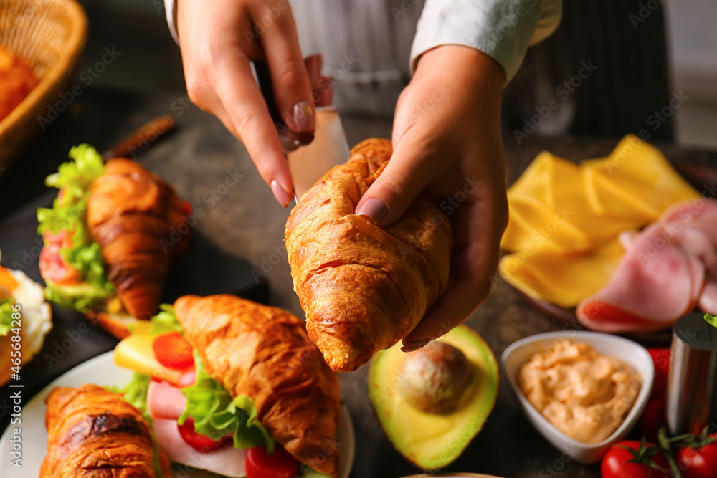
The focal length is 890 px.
depth check: the halved avocado vs the spot at (333,273), which is farther
A: the spot at (333,273)
B: the halved avocado
Answer:
B
the depth at the white ceramic bowl?
A: 26 cm
B: 58 cm
Answer:
B
is the camera less than 90 cm away from the yellow cheese slice near (562,273)
A: No
B: Yes
Answer:
B
am i right that the croissant sandwich near (363,261) is further from camera than the green lettuce near (76,227)
A: No
B: Yes
Answer:
A
Along the viewing direction, how far away is the spot at (474,46)?
A: 32 cm
B: 49 cm
Answer:
B
Looking at this photo, what's the depth of the spot at (49,131)?
A: 340 cm
B: 169 cm
C: 84 cm
Answer:
C
Is the spot at (235,0) in excess of 21 cm from the lens?
A: No
B: Yes
Answer:
B
